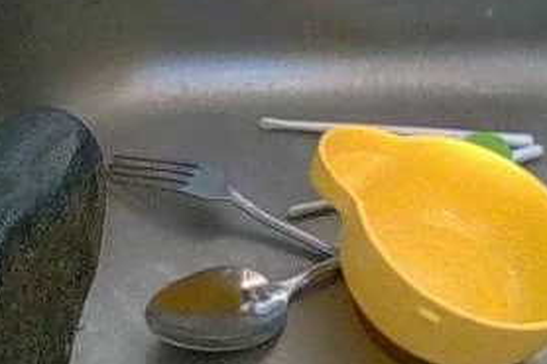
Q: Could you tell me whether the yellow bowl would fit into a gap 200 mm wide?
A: yes
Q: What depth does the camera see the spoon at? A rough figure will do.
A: 316 mm
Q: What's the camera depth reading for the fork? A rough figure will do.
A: 375 mm
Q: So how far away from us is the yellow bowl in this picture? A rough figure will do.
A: 338 mm
